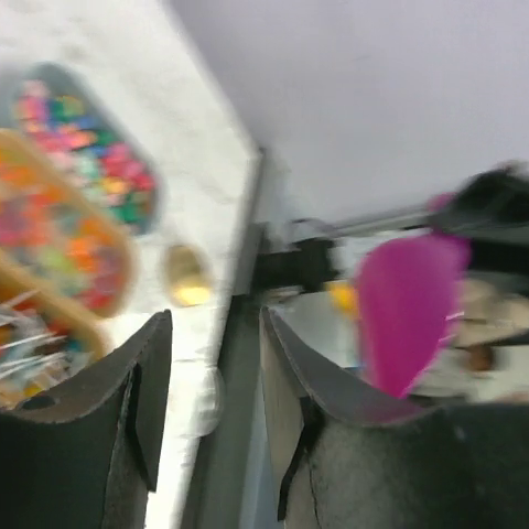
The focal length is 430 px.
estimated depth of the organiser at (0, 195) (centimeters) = 34.6
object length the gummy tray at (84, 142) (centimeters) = 18.2
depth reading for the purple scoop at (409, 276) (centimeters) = 20.6
